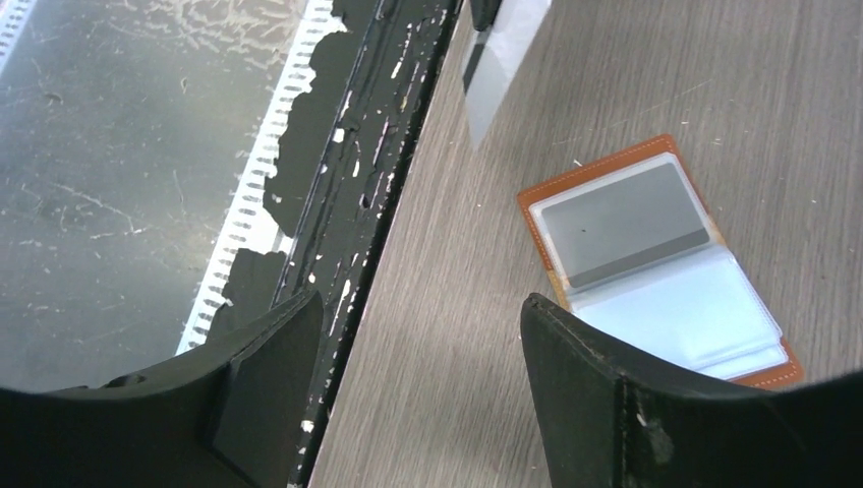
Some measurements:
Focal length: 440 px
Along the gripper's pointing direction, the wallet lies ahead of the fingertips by 69 mm.
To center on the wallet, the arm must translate right.
